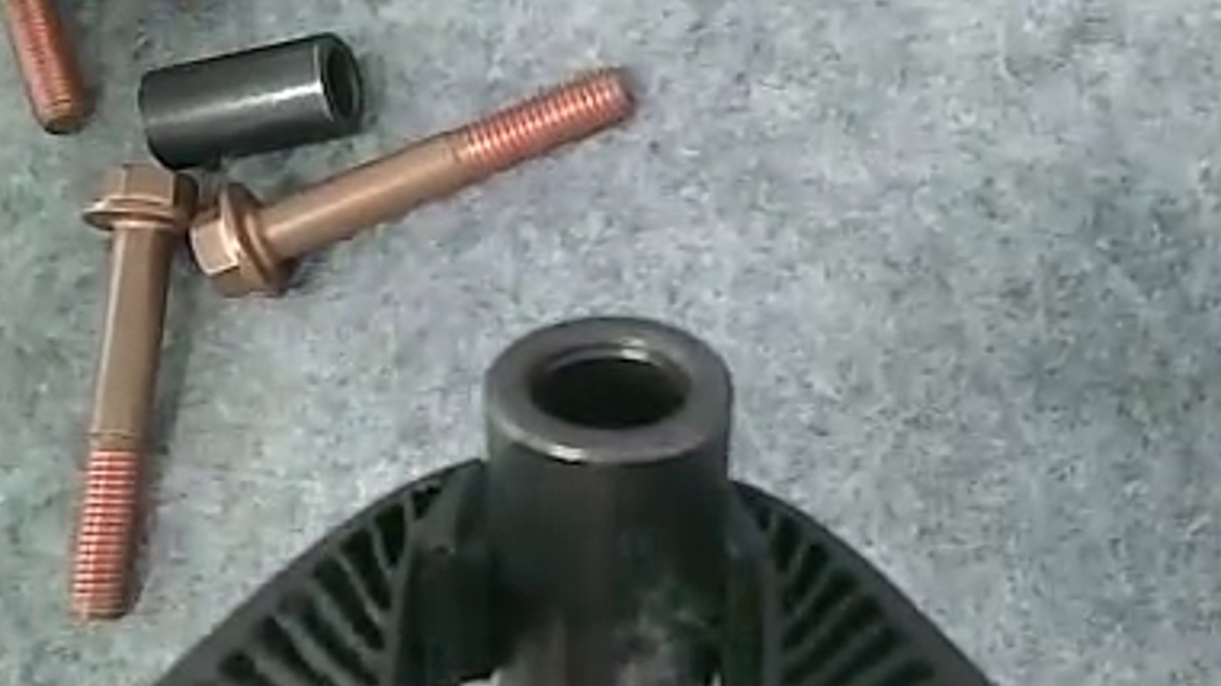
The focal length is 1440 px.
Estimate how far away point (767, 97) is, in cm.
23.8
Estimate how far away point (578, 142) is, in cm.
24.3
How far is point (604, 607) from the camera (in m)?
0.112
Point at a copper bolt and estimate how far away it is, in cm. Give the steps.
Position in the image: (251, 245)
Edge pixels: (198, 254), (620, 124)
Apparent span = sqrt((620 - 198)^2 + (254 - 124)^2) = 442 px
Real span: about 7.2 cm
Distance from the camera = focal length * real span / apparent span = 1440 * 7.2 / 442 = 23.5 cm
